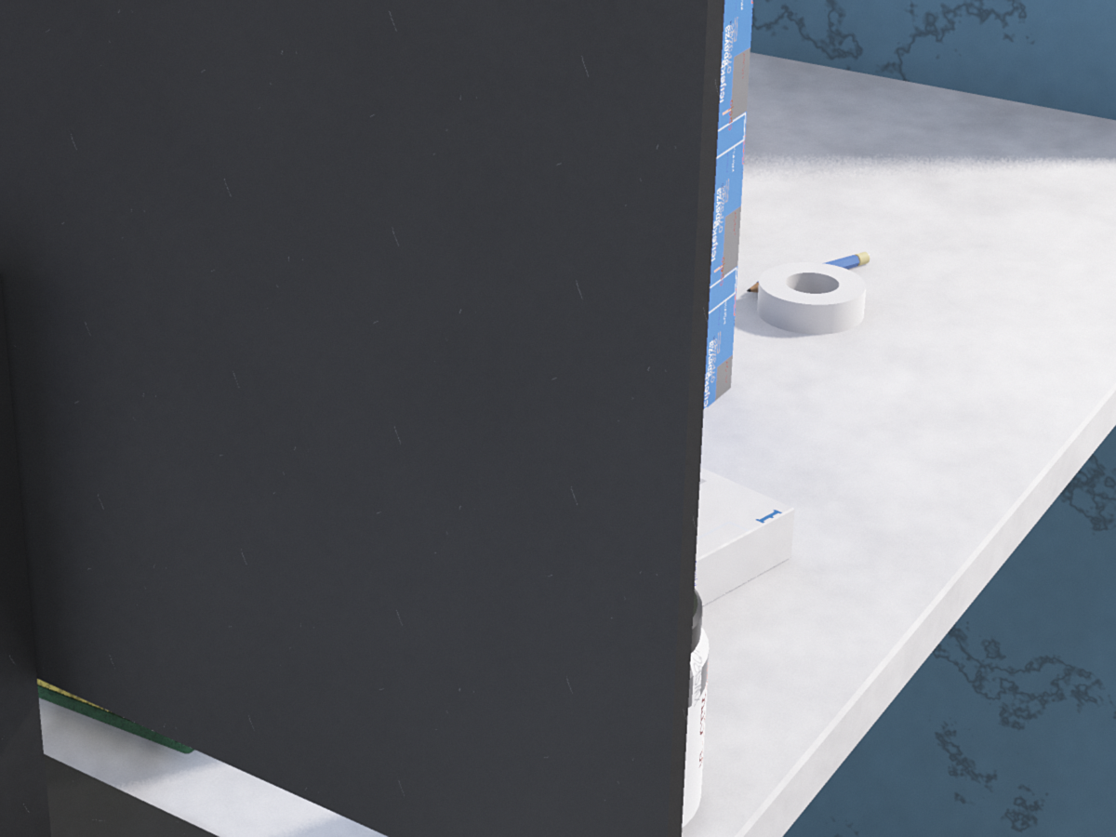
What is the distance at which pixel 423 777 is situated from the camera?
0.73 meters

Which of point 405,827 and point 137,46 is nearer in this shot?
point 137,46

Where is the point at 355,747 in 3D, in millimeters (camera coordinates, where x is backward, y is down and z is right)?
(-744, 101, -62)

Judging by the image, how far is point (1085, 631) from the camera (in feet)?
6.33

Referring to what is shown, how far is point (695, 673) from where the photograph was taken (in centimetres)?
93.4

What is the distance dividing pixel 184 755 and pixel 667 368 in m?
0.46

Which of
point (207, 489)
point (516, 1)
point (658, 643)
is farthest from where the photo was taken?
point (207, 489)

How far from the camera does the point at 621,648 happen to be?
2.180 ft

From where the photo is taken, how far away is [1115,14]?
1722 millimetres

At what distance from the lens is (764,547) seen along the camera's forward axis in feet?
3.77

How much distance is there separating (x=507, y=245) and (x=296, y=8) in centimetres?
8.7

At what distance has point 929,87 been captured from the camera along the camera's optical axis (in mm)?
1810

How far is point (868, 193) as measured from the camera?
5.284 feet

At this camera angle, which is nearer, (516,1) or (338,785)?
(516,1)

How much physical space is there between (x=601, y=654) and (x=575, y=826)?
0.06 meters

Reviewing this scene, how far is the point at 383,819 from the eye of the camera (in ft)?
2.46

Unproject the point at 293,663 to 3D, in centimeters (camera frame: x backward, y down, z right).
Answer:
(-74.7, 7.6, -8.2)

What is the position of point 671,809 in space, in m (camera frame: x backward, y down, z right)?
(-0.678, 0.110, 0.032)

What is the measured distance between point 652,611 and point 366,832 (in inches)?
13.71

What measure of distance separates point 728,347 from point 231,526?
616 mm

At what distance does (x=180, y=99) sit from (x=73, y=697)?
0.42m

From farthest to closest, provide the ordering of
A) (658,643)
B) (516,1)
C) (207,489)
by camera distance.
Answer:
(207,489) > (658,643) > (516,1)
